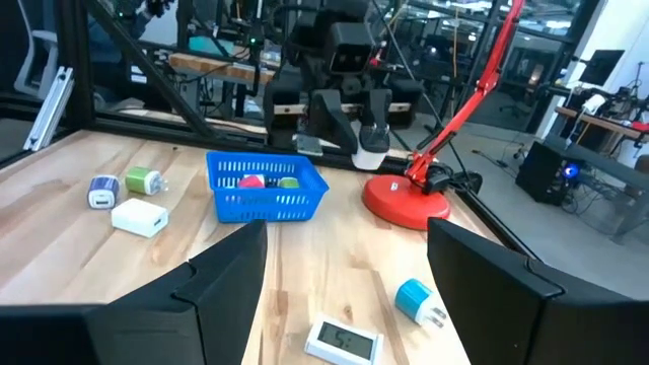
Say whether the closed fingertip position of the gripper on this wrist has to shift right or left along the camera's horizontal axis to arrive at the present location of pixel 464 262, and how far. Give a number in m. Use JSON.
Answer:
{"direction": "right", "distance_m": 0.026}

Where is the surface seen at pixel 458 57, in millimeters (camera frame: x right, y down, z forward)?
(1846, -1660, 4443)

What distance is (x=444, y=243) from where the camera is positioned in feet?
0.305

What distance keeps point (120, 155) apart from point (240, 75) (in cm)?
109.8

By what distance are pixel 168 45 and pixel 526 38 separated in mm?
4727

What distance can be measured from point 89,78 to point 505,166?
13.161 ft

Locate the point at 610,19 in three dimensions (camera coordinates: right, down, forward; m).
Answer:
(3.251, -1.802, 3.681)

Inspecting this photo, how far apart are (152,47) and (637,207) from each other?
3.479 m

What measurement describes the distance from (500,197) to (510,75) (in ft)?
8.445

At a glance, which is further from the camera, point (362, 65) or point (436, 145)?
point (436, 145)

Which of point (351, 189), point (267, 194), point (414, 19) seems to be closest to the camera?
point (267, 194)

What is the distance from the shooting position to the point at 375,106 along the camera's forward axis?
36.0cm

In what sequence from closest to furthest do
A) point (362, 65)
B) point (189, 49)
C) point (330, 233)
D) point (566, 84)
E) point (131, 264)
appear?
1. point (131, 264)
2. point (362, 65)
3. point (330, 233)
4. point (189, 49)
5. point (566, 84)

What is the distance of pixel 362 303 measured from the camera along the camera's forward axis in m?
0.346

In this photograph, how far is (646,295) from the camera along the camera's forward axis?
196.1cm

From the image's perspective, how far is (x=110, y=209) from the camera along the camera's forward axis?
0.403m

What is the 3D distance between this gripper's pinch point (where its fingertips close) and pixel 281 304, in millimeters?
243

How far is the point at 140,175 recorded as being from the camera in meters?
0.438

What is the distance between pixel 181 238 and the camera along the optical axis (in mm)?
381

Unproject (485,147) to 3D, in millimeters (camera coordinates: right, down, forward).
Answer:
(2134, -423, 4307)

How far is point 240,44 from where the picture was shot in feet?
5.573

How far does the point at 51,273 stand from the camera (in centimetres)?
30.1

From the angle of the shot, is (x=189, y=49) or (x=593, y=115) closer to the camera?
(x=189, y=49)

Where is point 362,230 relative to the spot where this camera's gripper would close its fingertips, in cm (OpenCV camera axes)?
(4.7, 5.4, 36.4)

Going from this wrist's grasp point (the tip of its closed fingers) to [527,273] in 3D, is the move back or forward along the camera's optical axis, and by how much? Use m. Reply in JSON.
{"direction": "back", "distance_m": 0.042}

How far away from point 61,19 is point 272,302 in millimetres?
560

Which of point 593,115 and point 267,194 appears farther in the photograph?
point 593,115
